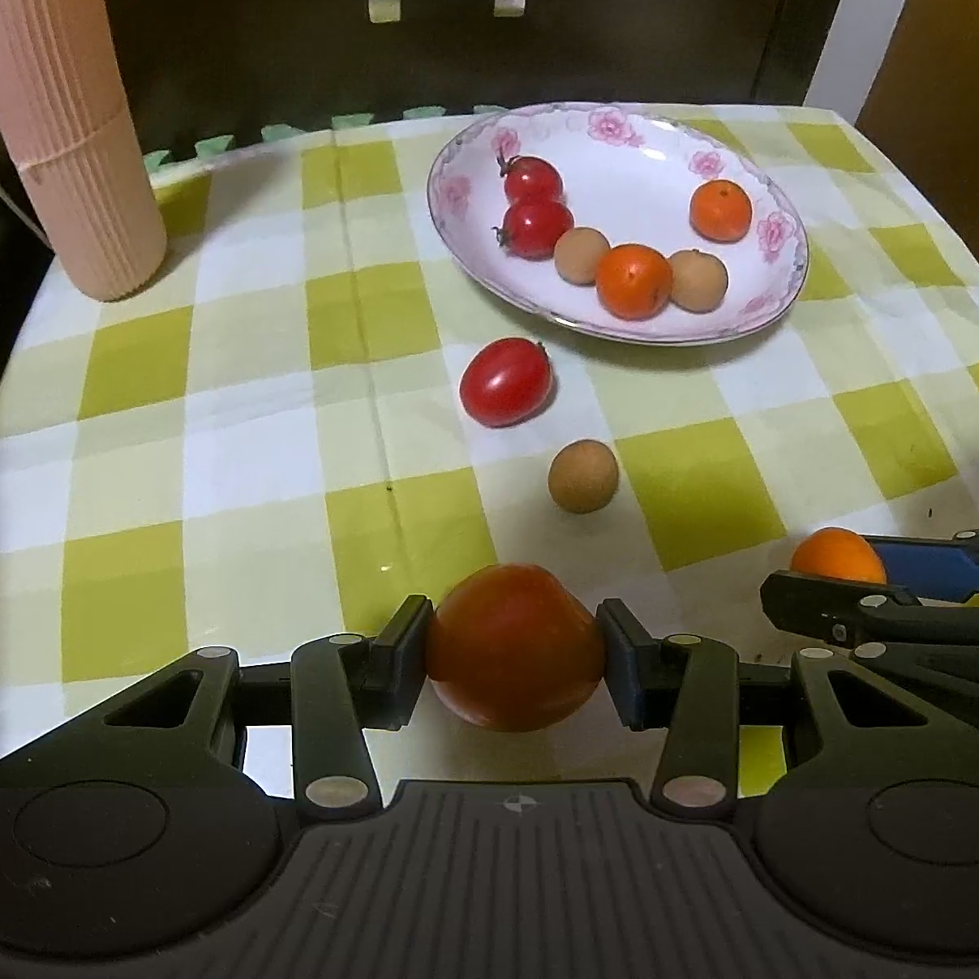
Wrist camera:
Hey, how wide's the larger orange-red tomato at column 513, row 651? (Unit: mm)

39 millimeters

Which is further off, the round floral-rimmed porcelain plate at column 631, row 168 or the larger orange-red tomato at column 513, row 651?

the round floral-rimmed porcelain plate

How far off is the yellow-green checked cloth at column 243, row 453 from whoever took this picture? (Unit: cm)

21.5 centimeters

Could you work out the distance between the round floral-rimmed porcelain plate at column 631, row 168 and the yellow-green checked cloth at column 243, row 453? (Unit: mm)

251 millimeters

